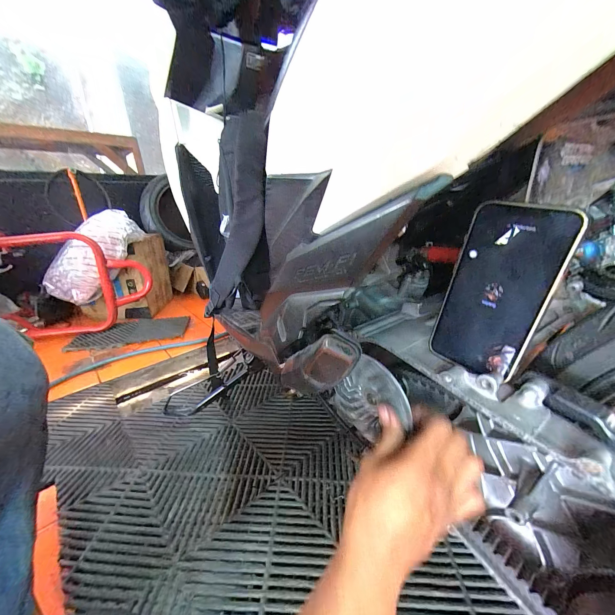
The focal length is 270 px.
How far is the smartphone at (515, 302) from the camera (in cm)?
23.3
